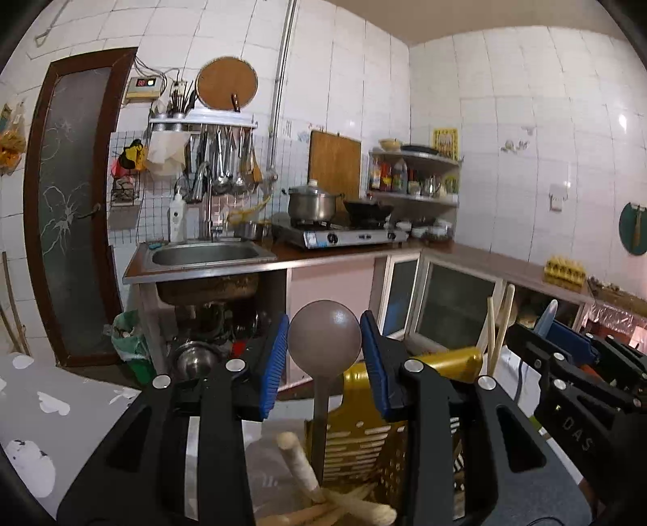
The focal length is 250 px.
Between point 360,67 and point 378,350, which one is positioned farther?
point 360,67

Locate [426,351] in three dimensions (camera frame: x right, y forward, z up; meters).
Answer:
(0.669, 1.447, -0.606)

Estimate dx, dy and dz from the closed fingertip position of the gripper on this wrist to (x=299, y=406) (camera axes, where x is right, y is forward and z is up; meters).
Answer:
(-0.030, 0.144, -0.152)

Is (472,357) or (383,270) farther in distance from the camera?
(383,270)

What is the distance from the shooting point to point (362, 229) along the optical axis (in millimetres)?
1279

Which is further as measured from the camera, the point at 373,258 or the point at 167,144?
the point at 373,258

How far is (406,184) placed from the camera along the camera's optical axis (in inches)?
69.43

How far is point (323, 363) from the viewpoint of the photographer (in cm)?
10.7

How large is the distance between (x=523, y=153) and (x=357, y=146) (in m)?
1.248

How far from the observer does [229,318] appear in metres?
1.234

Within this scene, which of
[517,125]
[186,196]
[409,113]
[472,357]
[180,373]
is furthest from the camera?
[409,113]

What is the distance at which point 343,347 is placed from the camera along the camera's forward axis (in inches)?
4.39

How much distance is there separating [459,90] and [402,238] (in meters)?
1.455

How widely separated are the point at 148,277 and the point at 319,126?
4.460ft

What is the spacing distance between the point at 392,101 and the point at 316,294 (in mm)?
1776

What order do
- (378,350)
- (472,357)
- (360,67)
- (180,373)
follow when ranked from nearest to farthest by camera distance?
1. (378,350)
2. (472,357)
3. (180,373)
4. (360,67)

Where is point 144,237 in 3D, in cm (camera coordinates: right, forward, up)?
(-93.0, 105.6, 10.6)

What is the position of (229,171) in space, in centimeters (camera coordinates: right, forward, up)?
(-48.4, 117.9, 44.7)

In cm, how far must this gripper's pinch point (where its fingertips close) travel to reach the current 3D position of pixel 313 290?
97.7

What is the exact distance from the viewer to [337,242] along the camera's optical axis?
1.127 metres

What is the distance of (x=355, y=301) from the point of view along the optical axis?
1.298m

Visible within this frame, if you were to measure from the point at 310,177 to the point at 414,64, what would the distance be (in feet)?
5.625

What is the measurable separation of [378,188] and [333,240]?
89.6 centimetres

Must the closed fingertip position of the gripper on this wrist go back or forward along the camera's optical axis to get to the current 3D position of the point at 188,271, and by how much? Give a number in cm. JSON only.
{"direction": "forward", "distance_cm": 58.3}

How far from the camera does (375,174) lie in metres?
1.790

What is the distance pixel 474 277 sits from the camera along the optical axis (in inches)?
46.45

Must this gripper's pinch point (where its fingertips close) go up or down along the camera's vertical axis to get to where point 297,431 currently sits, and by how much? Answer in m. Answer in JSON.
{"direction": "down", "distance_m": 0.162}
